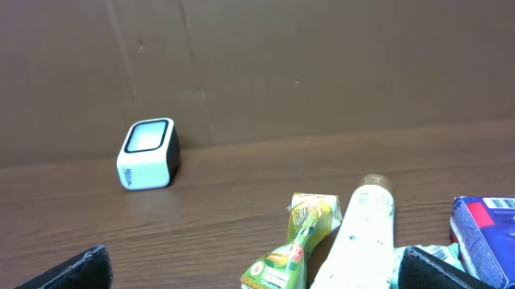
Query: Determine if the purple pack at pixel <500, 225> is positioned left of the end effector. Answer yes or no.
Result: No.
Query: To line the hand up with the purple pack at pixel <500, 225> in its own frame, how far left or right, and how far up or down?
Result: Right by 21.3 centimeters and down by 9.2 centimeters.
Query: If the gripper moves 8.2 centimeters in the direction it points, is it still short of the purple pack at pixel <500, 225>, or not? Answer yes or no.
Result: Yes.
